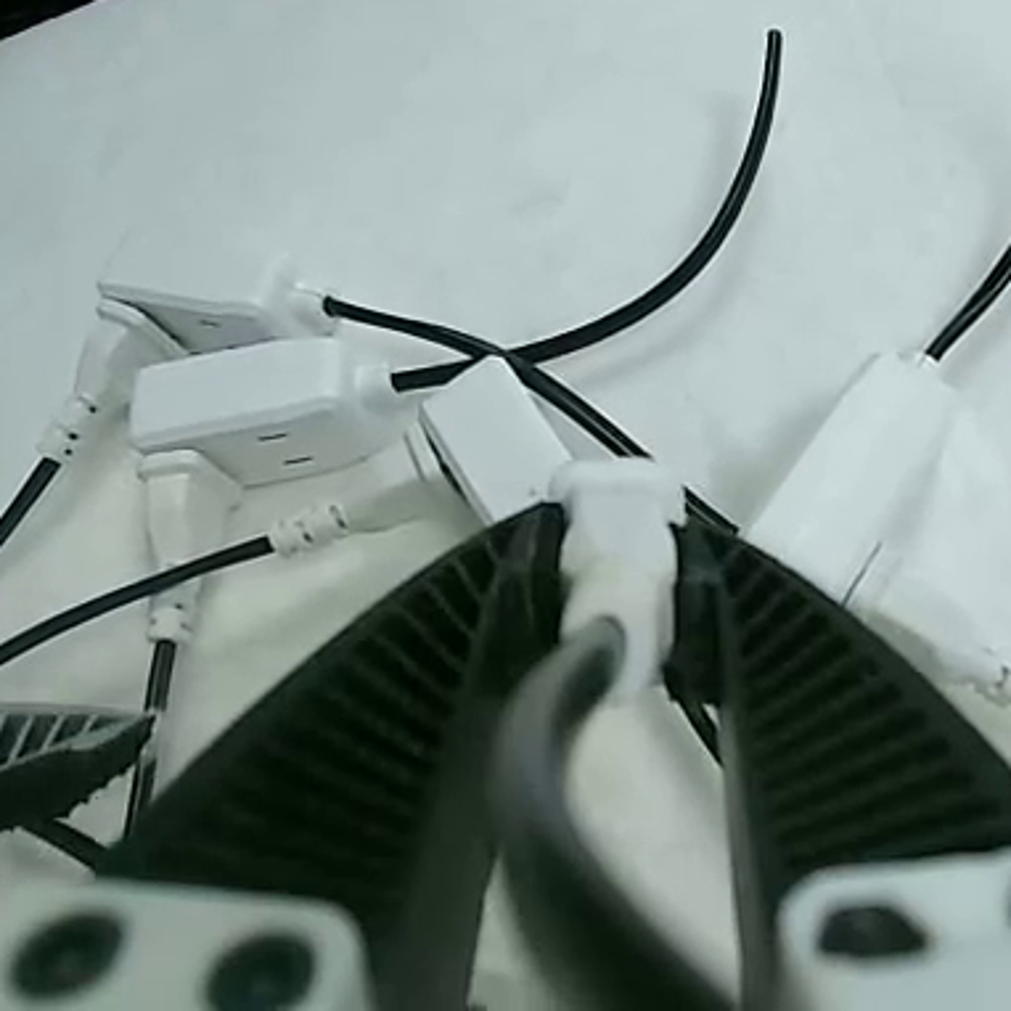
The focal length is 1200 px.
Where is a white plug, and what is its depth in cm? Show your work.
Location: (284, 408)
Endpoints: (130, 437), (393, 390)
Span in pixels = √((393 - 130)² + (437 - 390)²) = 267 px
Physical span ≈ 5.3 cm
Distance = focal length × physical span / span in pixels = 1200 × 5.3 / 267 = 23.8 cm
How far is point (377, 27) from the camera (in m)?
0.346
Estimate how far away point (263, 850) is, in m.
0.083
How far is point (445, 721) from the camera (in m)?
0.100
